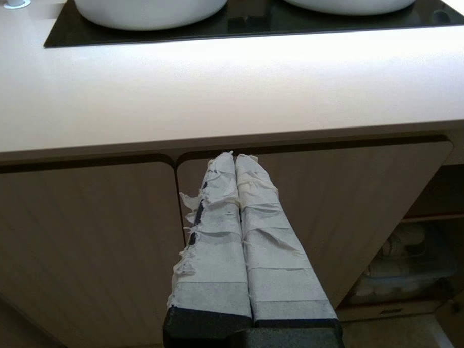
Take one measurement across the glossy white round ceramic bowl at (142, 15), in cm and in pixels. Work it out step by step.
True size: about 26.6 cm
Edge pixels: (81, 15), (212, 15)
Size in pixels = 212 - 81 = 131 px
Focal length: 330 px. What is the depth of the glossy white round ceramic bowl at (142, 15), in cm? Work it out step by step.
Depth = focal length * true size / size in pixels = 330 * 26.6 / 131 = 67.0 cm
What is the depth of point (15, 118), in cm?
48.1
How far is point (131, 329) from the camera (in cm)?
99.3
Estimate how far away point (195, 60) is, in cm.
57.9
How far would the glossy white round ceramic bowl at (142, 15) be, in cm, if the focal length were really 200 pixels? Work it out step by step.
Depth = focal length * true size / size in pixels = 200 * 26.6 / 131 = 40.6 cm
